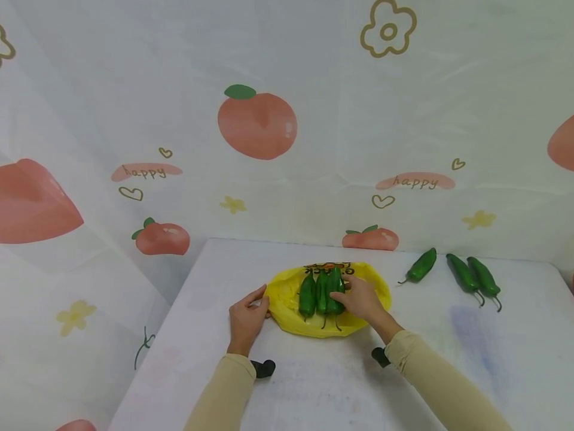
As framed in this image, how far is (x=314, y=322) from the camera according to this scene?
2.123ft

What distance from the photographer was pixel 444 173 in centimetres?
54.7

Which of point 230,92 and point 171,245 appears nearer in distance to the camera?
point 230,92

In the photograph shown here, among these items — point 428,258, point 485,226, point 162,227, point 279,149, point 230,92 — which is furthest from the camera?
point 162,227

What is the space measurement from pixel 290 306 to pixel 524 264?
25.23 inches

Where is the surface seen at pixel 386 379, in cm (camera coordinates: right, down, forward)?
(20.3, 36.9, 55.3)

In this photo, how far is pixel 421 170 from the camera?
1.800ft

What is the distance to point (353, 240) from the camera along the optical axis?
777 millimetres

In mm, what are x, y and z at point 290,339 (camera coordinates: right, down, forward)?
(9, 310, 633)

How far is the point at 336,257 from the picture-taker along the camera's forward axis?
82.8cm

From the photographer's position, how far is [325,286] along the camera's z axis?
2.246 feet

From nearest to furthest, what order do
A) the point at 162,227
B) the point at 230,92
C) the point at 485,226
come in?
the point at 230,92, the point at 485,226, the point at 162,227

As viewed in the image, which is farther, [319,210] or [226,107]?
[319,210]

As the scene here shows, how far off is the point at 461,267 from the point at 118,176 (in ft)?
2.837

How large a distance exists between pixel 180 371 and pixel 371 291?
0.447m

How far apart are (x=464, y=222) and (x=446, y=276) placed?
0.560 ft

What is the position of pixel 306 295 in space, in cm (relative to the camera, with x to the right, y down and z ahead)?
(4.9, 21.9, 68.4)

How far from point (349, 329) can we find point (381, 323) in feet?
0.397

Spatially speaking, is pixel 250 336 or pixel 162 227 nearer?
pixel 250 336

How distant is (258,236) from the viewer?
2.791ft

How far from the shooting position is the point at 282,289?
0.717m

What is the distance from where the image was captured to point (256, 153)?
1.957 ft

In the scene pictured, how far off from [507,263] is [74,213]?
988 millimetres
